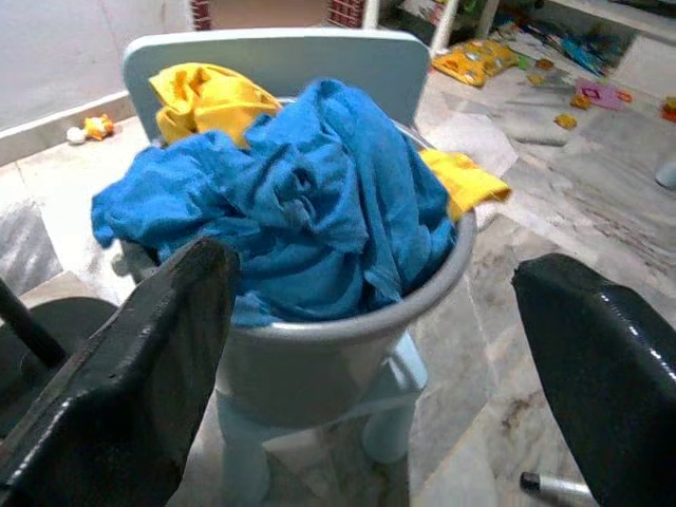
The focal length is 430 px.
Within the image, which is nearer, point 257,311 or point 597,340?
point 597,340

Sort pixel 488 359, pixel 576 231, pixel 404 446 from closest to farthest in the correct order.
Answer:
pixel 404 446 → pixel 488 359 → pixel 576 231

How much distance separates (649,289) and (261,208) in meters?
1.271

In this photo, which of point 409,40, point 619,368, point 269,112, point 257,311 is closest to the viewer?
point 619,368

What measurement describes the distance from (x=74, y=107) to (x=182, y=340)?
1.527 m

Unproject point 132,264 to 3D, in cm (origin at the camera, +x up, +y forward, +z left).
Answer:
(-1.1, 32.3, 15.7)

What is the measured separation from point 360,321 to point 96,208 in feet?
0.796

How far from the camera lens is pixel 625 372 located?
0.066 meters

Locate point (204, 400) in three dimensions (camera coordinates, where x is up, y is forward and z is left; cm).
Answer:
(-3.0, 8.3, 2.6)

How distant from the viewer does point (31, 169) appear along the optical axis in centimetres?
123.3

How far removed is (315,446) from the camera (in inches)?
32.44

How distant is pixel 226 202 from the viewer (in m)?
0.327

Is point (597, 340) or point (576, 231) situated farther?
point (576, 231)

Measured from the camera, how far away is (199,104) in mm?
418

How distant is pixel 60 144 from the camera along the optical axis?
4.300ft

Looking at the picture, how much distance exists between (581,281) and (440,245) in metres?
0.284

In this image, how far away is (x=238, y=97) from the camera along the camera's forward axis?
1.293ft

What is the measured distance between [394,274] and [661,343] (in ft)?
0.927

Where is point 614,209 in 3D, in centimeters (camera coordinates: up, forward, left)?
(13.2, 138.7, -90.6)

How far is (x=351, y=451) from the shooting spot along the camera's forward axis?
0.822 m

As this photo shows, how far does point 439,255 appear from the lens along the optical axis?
0.362 metres

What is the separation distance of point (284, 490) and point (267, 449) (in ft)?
0.255

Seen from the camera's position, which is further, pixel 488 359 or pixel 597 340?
pixel 488 359
